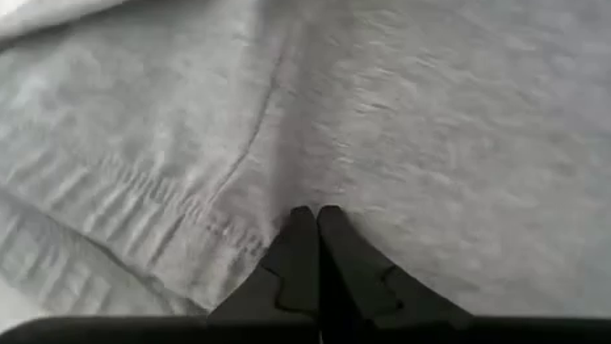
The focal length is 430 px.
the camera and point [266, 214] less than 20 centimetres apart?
yes
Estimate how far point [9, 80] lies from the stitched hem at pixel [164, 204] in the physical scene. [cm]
Estimated: 6.4 centimetres.
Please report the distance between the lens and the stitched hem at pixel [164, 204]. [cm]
The camera is 11.3 centimetres from the stitched hem at pixel [164, 204].
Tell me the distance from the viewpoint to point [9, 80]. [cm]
Roughly 12.2 centimetres.
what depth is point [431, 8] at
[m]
I'd estimate 0.104 metres.
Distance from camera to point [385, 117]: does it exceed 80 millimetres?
yes
